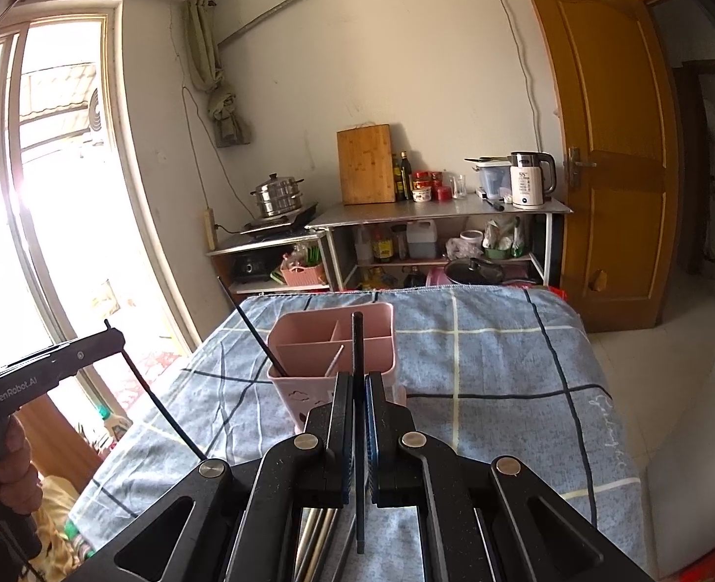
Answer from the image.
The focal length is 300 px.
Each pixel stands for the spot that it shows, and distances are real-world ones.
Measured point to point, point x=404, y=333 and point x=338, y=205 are 1.31 m apart.
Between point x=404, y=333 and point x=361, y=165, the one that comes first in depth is point x=404, y=333.
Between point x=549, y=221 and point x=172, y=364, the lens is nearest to point x=549, y=221.
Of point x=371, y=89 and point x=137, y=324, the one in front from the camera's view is point x=371, y=89.
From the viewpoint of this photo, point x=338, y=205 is 1.70 m away.
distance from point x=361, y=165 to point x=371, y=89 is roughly 0.46 m
